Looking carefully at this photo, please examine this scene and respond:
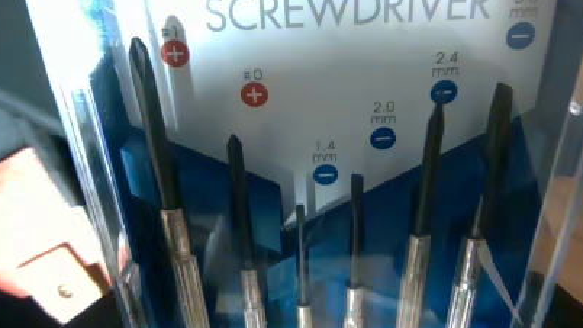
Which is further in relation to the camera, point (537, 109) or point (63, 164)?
point (63, 164)

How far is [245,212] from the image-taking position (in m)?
0.067

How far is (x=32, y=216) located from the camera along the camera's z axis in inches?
10.00

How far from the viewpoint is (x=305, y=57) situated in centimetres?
5.6

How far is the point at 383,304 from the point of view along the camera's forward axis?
71 millimetres

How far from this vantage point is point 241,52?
56 millimetres

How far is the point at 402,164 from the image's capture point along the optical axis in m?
0.063

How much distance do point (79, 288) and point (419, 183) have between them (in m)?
0.255

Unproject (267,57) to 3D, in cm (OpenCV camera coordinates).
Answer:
(-0.3, -1.3, 5.6)

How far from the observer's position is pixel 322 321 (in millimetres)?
73

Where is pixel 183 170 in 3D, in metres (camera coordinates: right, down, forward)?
(-0.014, 0.001, 0.064)

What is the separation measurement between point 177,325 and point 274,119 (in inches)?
1.42

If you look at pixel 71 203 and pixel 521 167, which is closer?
pixel 521 167

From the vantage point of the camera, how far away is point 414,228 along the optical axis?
0.066m

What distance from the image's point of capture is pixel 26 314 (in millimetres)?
285

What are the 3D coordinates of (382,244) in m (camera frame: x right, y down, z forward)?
(0.013, 0.012, 0.068)

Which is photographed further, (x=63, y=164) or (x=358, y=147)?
(x=63, y=164)

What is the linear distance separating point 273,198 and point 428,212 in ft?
0.071

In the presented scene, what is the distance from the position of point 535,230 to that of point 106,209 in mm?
58
